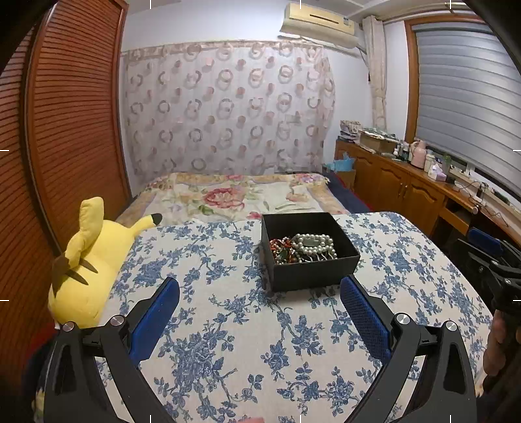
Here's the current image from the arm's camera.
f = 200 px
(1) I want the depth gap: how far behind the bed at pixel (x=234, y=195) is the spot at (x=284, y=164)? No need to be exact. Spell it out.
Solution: one hundred centimetres
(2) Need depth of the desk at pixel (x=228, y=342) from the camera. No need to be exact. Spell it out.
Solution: twenty-one centimetres
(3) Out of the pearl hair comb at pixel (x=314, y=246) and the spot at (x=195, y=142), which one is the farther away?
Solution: the spot at (x=195, y=142)
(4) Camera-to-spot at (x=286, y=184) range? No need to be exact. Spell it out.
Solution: one hundred thirty-nine centimetres
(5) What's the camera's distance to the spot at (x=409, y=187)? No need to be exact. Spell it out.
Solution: one hundred twenty-two centimetres
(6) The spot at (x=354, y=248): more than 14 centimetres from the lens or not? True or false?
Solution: true
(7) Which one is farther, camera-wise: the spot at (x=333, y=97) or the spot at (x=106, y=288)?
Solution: the spot at (x=333, y=97)
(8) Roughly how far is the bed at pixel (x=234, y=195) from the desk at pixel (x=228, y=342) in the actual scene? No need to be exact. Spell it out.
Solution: one hundred six centimetres
